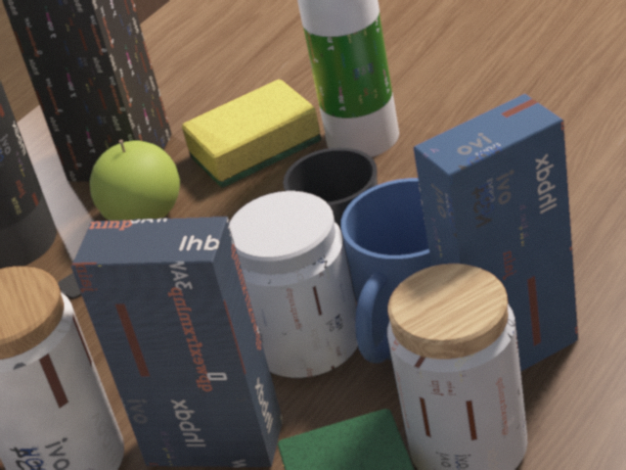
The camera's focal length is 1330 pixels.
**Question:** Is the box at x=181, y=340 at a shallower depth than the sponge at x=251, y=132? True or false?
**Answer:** true

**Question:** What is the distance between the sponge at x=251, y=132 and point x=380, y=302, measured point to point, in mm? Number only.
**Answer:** 265

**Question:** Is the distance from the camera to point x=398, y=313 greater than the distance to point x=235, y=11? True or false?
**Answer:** false

